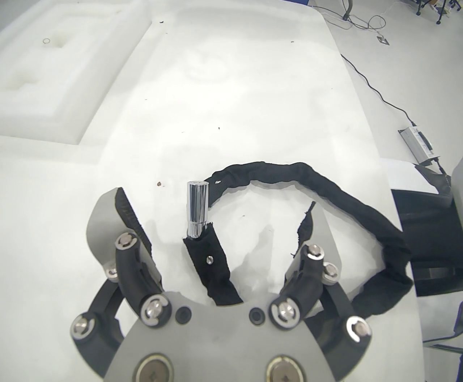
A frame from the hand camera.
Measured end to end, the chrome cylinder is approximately 2 in.
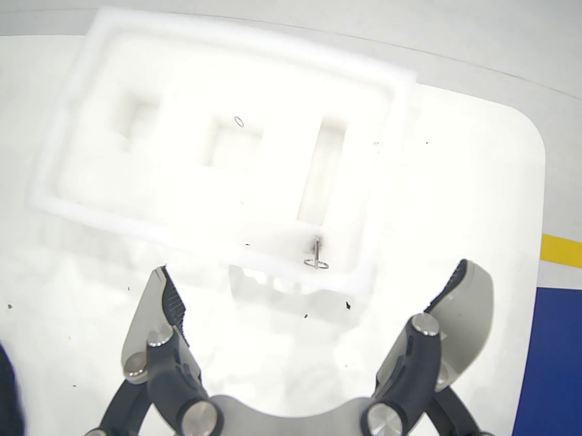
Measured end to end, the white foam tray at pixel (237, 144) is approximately 12 in.
